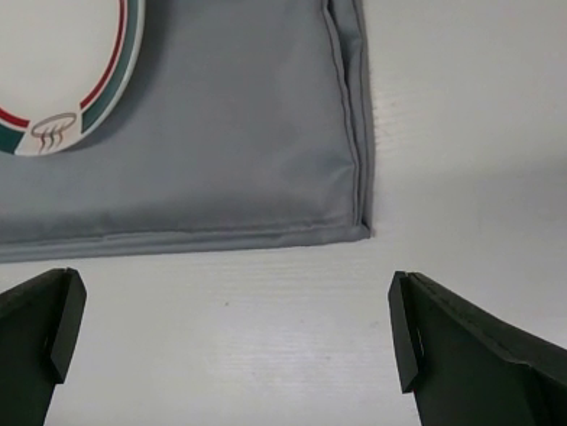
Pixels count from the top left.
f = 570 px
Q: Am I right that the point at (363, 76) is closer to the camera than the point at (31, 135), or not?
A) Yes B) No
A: A
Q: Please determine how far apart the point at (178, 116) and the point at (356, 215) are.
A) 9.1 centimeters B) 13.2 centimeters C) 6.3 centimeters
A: B
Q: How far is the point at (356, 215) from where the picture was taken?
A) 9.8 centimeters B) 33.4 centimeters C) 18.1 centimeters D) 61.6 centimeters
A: B
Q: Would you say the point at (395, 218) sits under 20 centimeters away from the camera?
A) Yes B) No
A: B
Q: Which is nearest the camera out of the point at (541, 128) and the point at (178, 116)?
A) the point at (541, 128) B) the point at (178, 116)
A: A
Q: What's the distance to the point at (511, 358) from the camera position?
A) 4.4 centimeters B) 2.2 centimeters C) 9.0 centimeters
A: C
